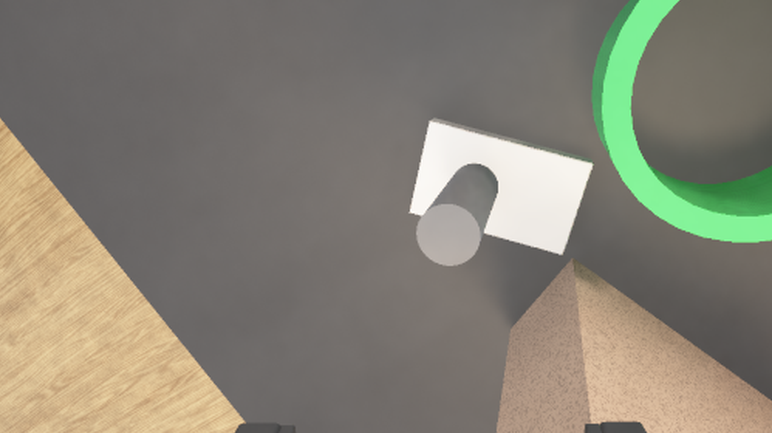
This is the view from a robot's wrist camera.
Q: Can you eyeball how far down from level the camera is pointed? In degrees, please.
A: Roughly 68 deg.
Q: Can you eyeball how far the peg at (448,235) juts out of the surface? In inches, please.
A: Roughly 2.6 in.
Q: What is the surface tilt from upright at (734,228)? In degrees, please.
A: Roughly 90 deg.
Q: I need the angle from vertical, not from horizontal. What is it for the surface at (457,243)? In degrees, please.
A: Roughly 90 deg.
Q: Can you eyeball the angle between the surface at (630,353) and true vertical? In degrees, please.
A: Roughly 0 deg.
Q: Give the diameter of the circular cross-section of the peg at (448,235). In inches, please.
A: Roughly 0.8 in.
